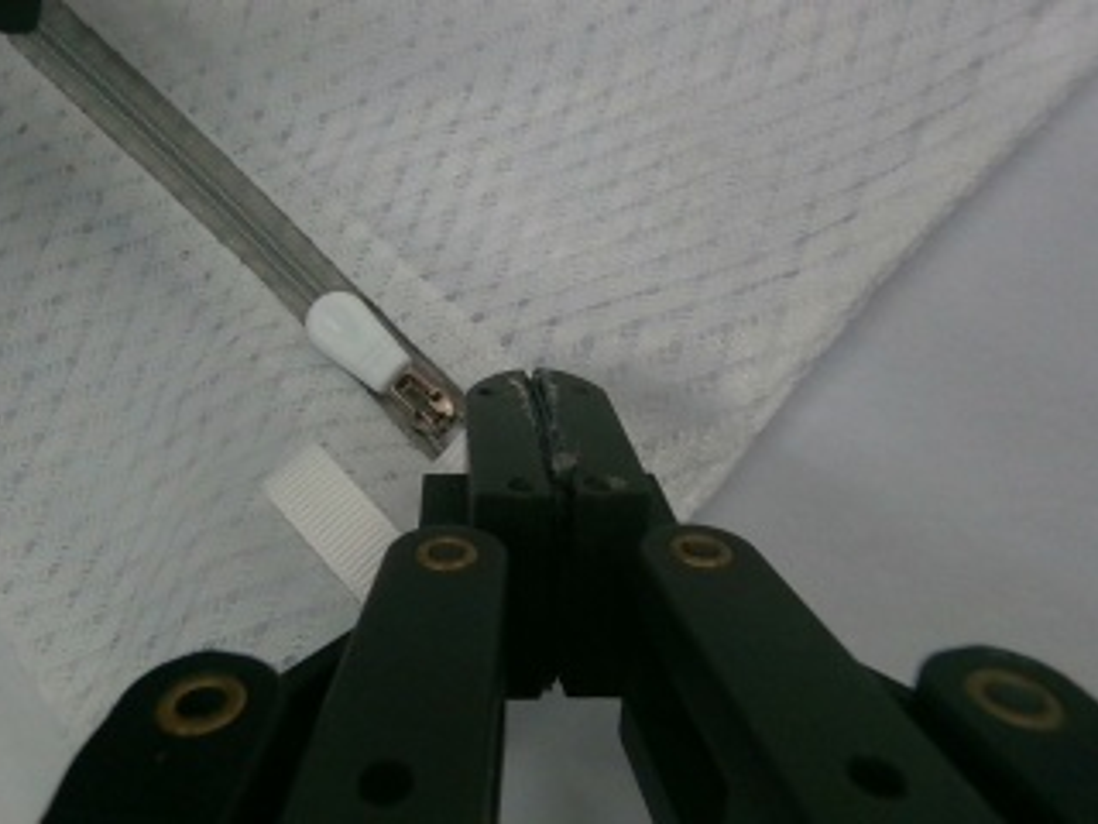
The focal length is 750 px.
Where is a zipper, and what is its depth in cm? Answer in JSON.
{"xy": [66, 49], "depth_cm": 16.2}
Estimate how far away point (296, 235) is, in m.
0.139
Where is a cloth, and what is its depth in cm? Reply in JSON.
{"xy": [622, 187], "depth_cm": 12.8}
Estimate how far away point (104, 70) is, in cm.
16.0
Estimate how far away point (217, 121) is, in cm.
15.5
